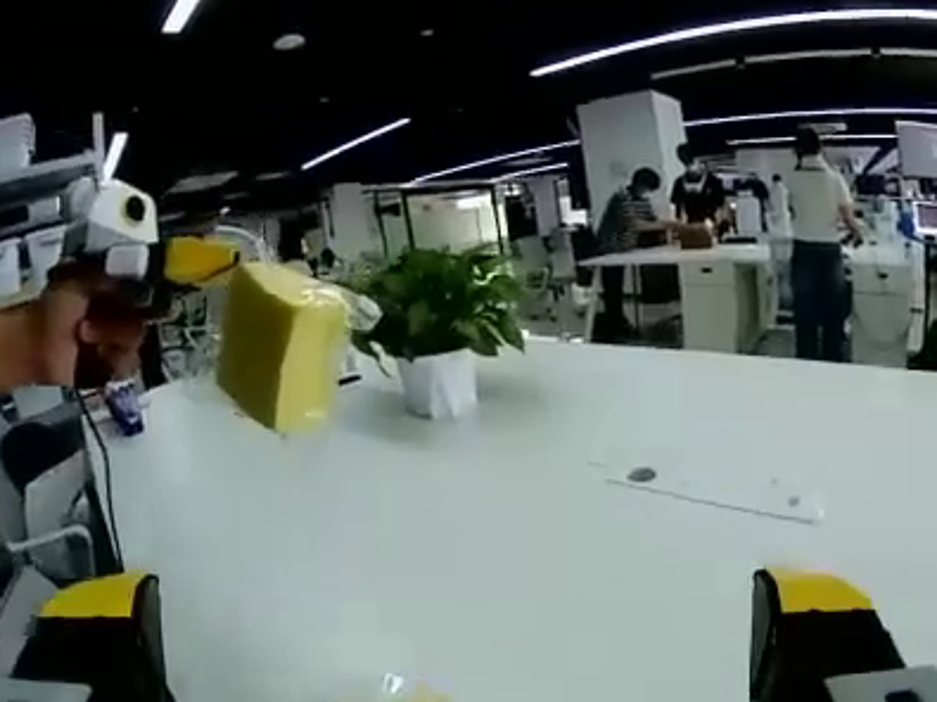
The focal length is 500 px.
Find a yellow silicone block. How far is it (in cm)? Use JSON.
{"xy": [281, 345], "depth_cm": 25.7}
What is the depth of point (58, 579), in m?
0.93
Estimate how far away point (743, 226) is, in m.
4.57
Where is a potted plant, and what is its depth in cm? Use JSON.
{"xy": [442, 328], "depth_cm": 88.6}
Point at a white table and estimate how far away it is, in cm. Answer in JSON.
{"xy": [738, 608], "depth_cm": 36.1}
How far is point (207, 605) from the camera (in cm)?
47.7
